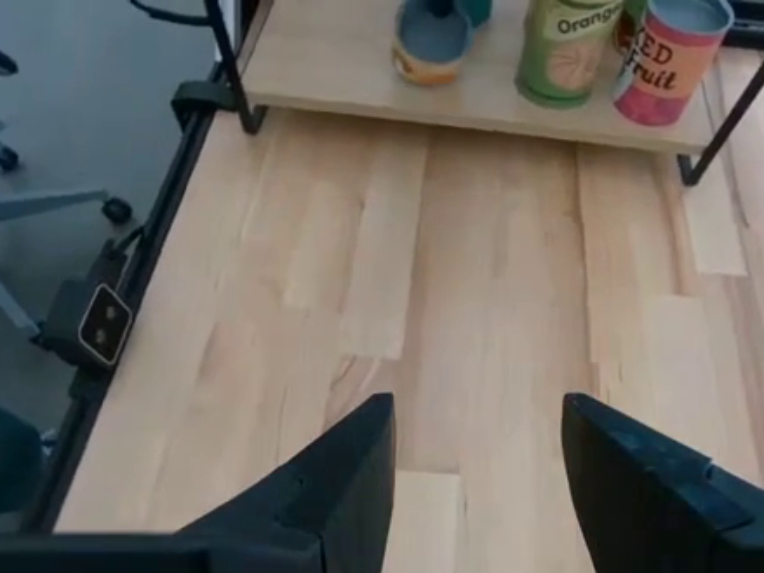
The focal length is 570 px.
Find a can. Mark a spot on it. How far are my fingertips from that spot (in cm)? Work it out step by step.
Where the fingertips would meet: pixel (486, 415), depth: about 10.9 cm
Can: pixel (677, 37), depth: about 41.3 cm
Forward = object depth - fingertip depth = 41.3 - 10.9 = 30.4 cm
Right of the fingertips: about 17.1 cm
Down from the fingertips: about -22.5 cm
Straight-line distance = sqrt(forward^2 + right^2 + down^2) = sqrt(30.4^2 + 17.1^2 + (-22.5)^2) = 41.5 cm
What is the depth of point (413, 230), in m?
0.47
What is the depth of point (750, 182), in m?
0.52
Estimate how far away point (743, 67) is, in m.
0.60
